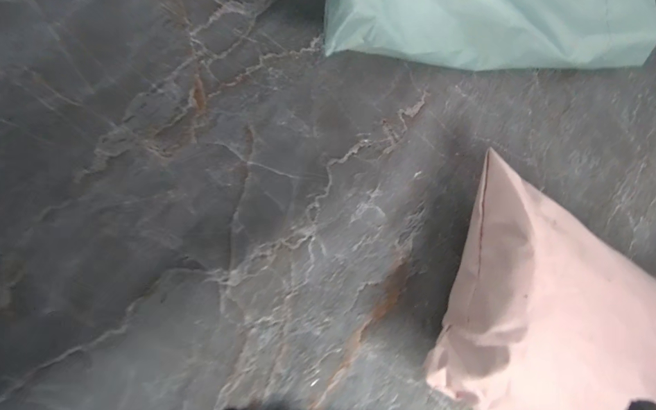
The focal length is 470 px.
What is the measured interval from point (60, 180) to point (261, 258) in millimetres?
57

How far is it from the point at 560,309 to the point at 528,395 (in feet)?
0.089

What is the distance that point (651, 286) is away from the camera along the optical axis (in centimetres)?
16.0

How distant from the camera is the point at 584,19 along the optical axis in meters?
0.177

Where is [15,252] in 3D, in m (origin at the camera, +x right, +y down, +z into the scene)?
(-0.077, 0.011, 0.142)

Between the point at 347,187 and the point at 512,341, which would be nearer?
the point at 512,341

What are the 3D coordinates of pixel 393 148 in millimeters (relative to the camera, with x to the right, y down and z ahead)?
(26, -20, 173)

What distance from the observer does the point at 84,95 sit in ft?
0.486

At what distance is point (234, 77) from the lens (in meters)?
0.159

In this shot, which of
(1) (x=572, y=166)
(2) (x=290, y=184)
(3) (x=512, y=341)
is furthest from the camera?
(1) (x=572, y=166)

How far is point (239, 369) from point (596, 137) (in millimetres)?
181

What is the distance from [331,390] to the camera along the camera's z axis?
0.161 metres

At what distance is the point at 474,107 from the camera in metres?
0.185

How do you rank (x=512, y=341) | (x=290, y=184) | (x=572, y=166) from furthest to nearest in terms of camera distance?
1. (x=572, y=166)
2. (x=290, y=184)
3. (x=512, y=341)

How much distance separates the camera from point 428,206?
0.175 meters

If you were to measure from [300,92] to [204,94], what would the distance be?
0.030m

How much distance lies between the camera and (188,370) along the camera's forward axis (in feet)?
0.494

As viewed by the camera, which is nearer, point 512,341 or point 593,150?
point 512,341

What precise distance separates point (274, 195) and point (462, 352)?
2.99 inches

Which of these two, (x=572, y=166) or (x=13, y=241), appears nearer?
(x=13, y=241)

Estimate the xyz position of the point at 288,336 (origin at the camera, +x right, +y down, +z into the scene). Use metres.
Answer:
(-0.011, 0.039, 0.158)

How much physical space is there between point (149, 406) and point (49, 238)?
0.050 m

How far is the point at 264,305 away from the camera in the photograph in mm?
157
